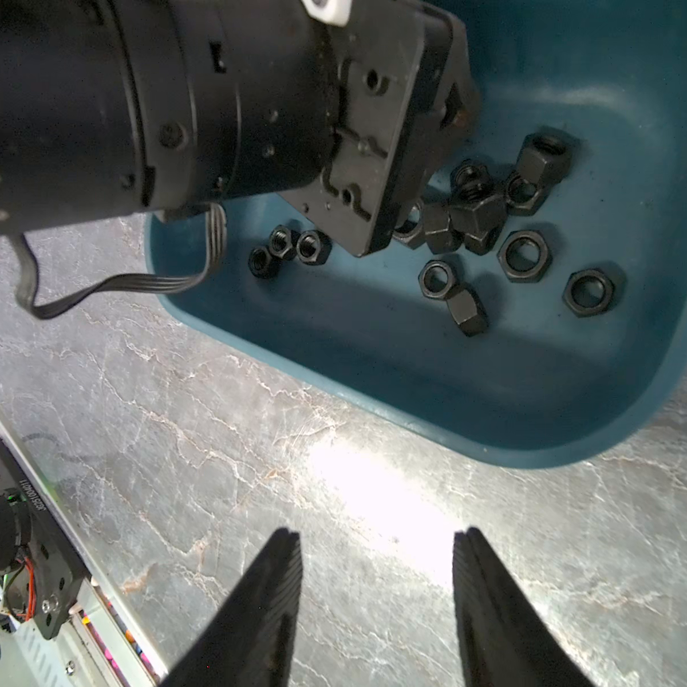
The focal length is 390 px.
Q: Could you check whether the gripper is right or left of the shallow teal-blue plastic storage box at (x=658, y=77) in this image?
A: left
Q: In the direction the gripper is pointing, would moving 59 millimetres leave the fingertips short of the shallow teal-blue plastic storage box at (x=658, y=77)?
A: Yes.
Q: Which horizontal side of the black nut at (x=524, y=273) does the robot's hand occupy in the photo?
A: left
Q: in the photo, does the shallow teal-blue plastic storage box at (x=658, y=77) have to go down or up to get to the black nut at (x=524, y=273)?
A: down
